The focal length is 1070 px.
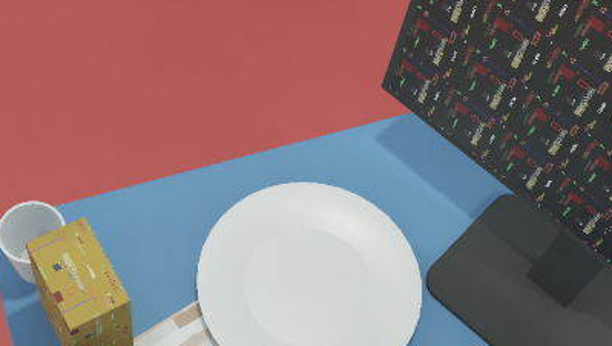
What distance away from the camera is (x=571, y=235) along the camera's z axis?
108.2 cm

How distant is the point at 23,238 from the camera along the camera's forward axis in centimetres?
113.9

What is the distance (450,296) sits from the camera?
118.7cm

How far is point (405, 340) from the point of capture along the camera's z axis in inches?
45.22

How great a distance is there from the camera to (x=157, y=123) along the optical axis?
2.119m

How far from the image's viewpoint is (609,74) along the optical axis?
897 mm

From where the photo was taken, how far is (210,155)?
2.099m

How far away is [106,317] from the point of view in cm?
97.9

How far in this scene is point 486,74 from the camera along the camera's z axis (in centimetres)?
100.7
